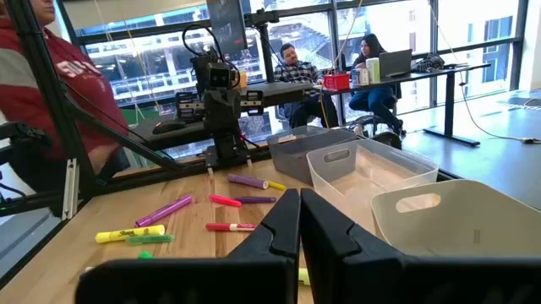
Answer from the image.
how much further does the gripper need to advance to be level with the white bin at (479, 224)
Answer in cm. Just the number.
18.0
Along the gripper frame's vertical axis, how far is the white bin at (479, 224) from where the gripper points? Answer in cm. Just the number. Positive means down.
13.9
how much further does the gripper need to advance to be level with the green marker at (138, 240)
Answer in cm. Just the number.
28.5
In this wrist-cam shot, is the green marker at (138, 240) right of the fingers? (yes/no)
no
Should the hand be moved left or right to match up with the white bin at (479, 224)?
right
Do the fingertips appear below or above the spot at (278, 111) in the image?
below
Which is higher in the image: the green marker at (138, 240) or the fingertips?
the fingertips
